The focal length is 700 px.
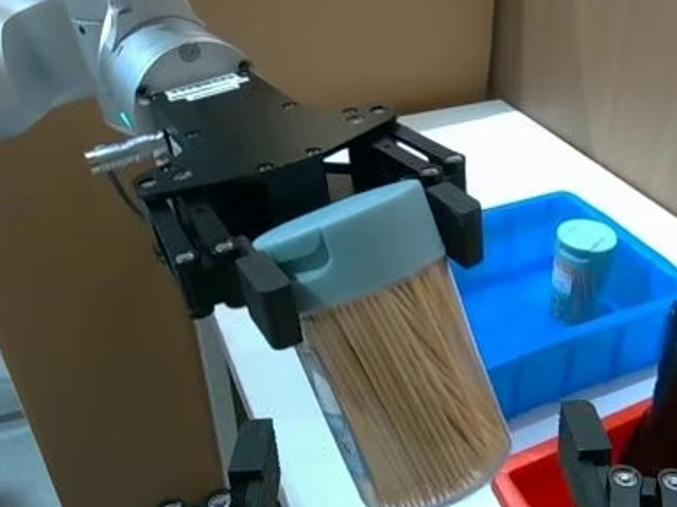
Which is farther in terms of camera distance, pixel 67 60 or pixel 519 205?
pixel 519 205

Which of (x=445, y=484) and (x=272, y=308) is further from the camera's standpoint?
(x=445, y=484)

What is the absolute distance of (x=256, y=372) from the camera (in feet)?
1.847

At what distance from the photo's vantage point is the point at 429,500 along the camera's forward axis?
185 mm

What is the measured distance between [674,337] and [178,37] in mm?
285

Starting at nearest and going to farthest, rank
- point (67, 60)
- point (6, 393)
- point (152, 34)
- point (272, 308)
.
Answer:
1. point (272, 308)
2. point (152, 34)
3. point (67, 60)
4. point (6, 393)

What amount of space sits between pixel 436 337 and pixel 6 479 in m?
1.290

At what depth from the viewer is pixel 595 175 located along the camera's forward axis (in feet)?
2.658

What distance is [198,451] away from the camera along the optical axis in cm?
112.3

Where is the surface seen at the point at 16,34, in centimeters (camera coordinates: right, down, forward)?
(-16.5, -11.4, 36.7)

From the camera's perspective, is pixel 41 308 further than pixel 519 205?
Yes

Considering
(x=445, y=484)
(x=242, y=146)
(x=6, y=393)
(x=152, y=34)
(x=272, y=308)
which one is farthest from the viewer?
(x=6, y=393)

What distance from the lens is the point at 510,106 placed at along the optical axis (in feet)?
3.191

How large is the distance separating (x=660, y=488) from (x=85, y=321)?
871mm

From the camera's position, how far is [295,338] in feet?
0.556

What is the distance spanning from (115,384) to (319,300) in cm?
88.8

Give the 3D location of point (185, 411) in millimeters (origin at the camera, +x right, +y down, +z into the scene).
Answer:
(-222, 232, 1064)

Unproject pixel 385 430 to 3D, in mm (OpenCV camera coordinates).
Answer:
(12, 46, 182)

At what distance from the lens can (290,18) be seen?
2.737 ft

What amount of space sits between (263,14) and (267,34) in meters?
0.024

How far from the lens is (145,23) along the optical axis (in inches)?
11.86

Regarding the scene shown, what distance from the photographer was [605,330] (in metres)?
0.487

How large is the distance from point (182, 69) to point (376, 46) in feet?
2.170
